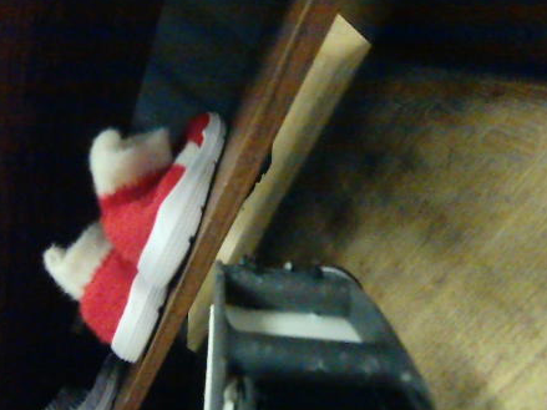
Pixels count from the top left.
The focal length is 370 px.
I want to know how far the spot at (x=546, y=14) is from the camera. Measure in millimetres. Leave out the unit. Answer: 140
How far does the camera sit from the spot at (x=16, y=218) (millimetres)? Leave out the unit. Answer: 208
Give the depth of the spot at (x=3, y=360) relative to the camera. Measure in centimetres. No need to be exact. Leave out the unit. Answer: 26
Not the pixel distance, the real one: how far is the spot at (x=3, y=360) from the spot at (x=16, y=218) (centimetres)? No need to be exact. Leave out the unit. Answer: 14
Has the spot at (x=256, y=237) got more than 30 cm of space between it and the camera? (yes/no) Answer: Yes
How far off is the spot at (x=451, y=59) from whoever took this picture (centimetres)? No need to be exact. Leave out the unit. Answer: 23
